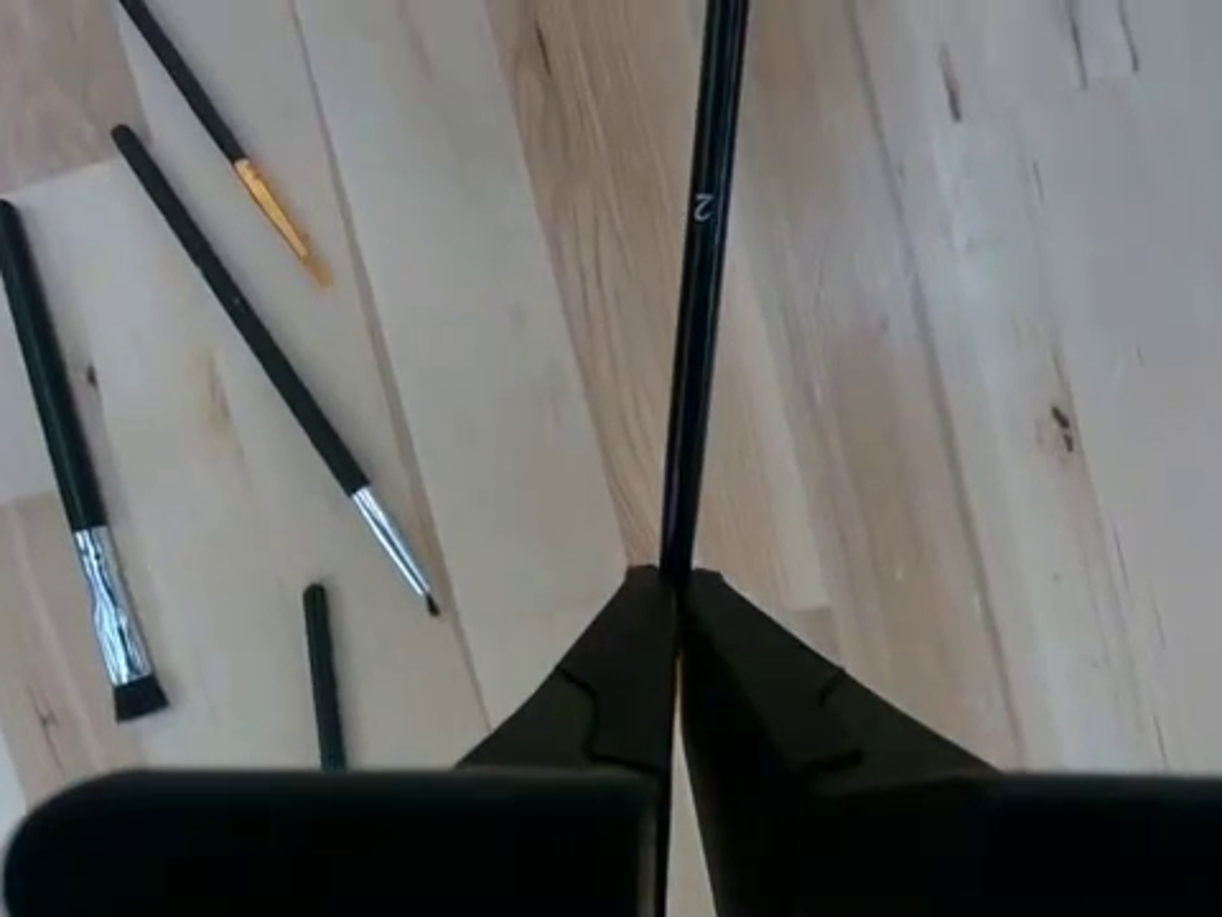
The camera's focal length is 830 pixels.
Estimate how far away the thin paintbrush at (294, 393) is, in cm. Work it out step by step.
Physical size ≈ 13.9 cm
Endpoints: (116, 128), (437, 605)
Size in pixels = √((437 − 116)² + (605 − 128)²) = 575 px
Depth = focal length × physical size / size in pixels = 830 × 13.9 / 575 = 20.1 cm
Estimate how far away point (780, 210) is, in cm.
18.5
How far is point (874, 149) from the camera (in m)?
0.18
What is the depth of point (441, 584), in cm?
20.3
